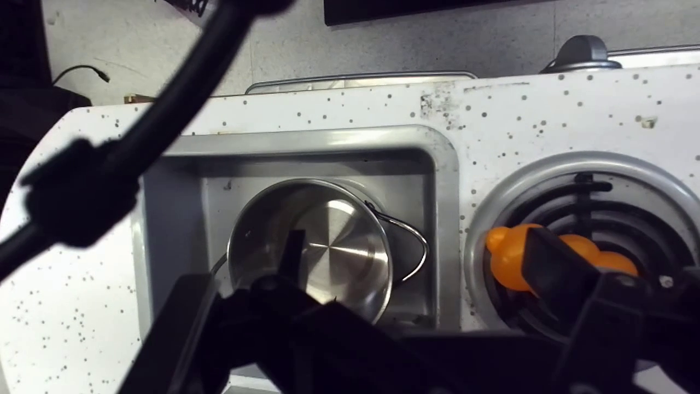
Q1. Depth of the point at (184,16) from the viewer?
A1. About 0.977 m.

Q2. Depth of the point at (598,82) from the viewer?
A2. About 0.233 m.

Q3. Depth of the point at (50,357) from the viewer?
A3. About 0.370 m.

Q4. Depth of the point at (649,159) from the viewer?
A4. About 0.231 m.

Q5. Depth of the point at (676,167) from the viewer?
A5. About 0.229 m.

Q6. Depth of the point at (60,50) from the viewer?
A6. About 1.087 m.

